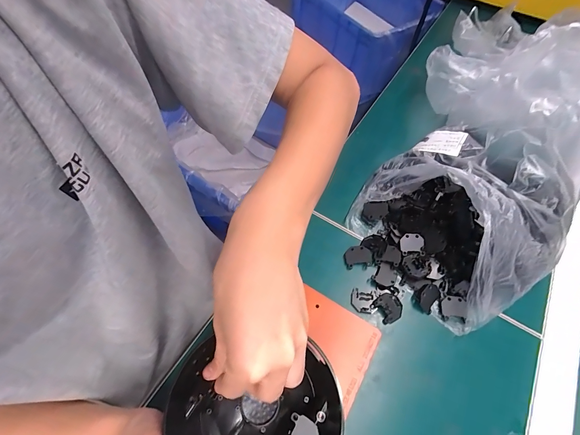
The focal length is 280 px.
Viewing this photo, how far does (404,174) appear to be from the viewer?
395mm

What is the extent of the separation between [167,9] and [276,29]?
0.090 metres

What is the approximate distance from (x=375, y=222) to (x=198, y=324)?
29.7cm

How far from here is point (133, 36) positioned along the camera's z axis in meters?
0.196

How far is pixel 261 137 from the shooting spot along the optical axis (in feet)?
3.326

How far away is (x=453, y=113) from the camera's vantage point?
48.5cm

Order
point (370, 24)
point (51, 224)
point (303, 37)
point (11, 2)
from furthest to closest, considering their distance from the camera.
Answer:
point (370, 24)
point (303, 37)
point (51, 224)
point (11, 2)

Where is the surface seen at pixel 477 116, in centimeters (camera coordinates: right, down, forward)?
(28.3, -15.3, 43.0)

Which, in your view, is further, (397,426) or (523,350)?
(523,350)

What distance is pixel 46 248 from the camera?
0.653ft

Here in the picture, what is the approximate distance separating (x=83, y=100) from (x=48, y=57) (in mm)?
25

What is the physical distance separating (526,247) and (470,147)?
0.152 m

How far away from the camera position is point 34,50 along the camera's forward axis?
153 mm

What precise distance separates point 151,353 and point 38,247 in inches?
7.83

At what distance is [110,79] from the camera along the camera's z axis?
0.622 ft

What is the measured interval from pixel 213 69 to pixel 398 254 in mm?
308

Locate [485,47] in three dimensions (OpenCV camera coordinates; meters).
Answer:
(0.392, -0.343, 0.571)

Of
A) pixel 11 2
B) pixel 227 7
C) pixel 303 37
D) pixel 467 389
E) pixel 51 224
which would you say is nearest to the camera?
pixel 11 2

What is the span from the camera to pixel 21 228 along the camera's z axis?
0.177 m

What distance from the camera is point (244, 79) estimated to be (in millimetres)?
244

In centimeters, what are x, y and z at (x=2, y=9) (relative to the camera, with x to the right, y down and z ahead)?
(-14.4, -10.4, 14.2)

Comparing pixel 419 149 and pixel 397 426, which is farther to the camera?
pixel 419 149

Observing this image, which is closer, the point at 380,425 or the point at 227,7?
the point at 227,7
